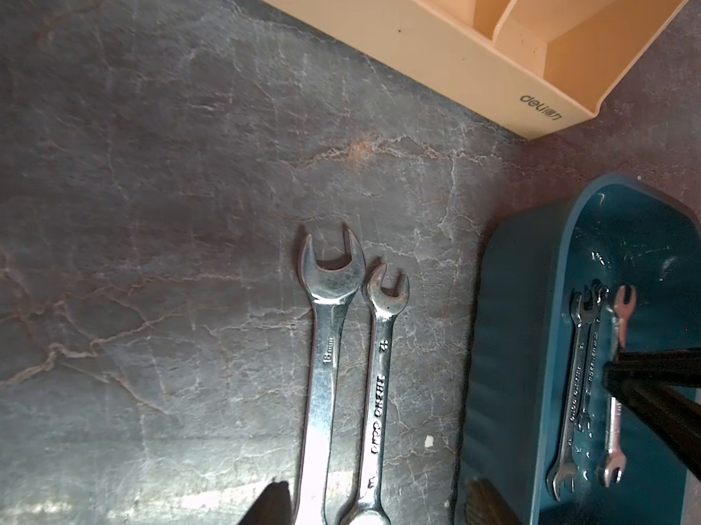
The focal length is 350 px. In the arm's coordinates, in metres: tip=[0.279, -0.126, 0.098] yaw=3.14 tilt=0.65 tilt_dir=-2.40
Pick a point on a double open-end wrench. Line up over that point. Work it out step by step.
Double open-end wrench: pixel (366, 519)
Where the gripper would land: (289, 400)
Error right in the image: about 0.040 m
Error up in the image: about -0.068 m
Image right, in the arm's axes = (cos(yaw), sin(yaw)) = (cos(3.14), sin(3.14)) = (-1.000, 0.002)
Image up, in the arm's axes = (-sin(yaw), cos(yaw)) = (-0.002, -1.000)
Move = error right * image right + error up * image up = 0.040 * (-1.000, 0.002) + (-0.068) * (-0.002, -1.000) = (-0.040, 0.068) m
Goal = tip + move = (0.279, -0.126) + (-0.040, 0.068) = (0.239, -0.058) m
Length of the move = sqrt((-0.040)^2 + 0.068^2) = 0.079 m
Lined up before the move (within 0.02 m)? 0.079 >= 0.02, so no
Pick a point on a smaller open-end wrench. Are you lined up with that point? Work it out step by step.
Smaller open-end wrench: pixel (562, 471)
Where the gripper would land: (289, 400)
Error right in the image: about 0.206 m
Error up in the image: about -0.083 m
Image right, in the arm's axes = (cos(yaw), sin(yaw)) = (cos(3.14), sin(3.14)) = (-1.000, 0.002)
Image up, in the arm's axes = (-sin(yaw), cos(yaw)) = (-0.002, -1.000)
Move = error right * image right + error up * image up = 0.206 * (-1.000, 0.002) + (-0.083) * (-0.002, -1.000) = (-0.206, 0.083) m
Goal = tip + move = (0.279, -0.126) + (-0.206, 0.083) = (0.073, -0.043) m
Length of the move = sqrt((-0.206)^2 + 0.083^2) = 0.222 m
Lined up (within 0.02 m)? 0.222 >= 0.02, so no
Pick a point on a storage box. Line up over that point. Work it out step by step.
Storage box: pixel (527, 52)
Where the gripper would land: (289, 400)
Error right in the image: about 0.153 m
Error up in the image: about 0.191 m
Image right, in the arm's axes = (cos(yaw), sin(yaw)) = (cos(3.14), sin(3.14)) = (-1.000, 0.002)
Image up, in the arm's axes = (-sin(yaw), cos(yaw)) = (-0.002, -1.000)
Move = error right * image right + error up * image up = 0.153 * (-1.000, 0.002) + 0.191 * (-0.002, -1.000) = (-0.153, -0.191) m
Goal = tip + move = (0.279, -0.126) + (-0.153, -0.191) = (0.126, -0.317) m
Length of the move = sqrt((-0.153)^2 + (-0.191)^2) = 0.245 m
Lined up before the move (within 0.02 m)? 0.245 >= 0.02, so no
